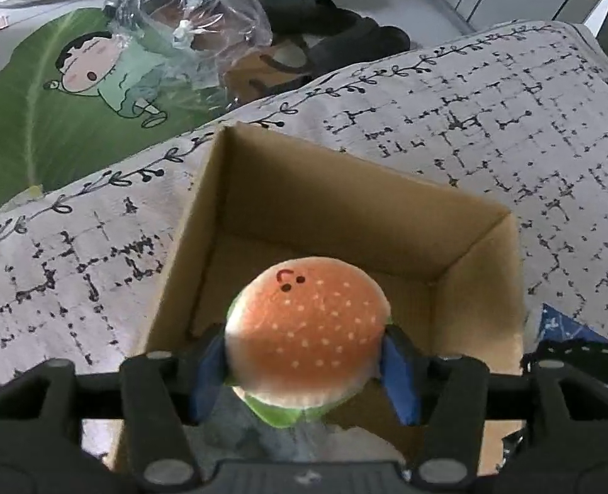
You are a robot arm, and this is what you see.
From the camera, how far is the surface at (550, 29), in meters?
roughly 0.464 m

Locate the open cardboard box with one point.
(357, 175)

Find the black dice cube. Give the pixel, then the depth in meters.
no black dice cube visible

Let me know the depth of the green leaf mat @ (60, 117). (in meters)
roughly 0.792 m

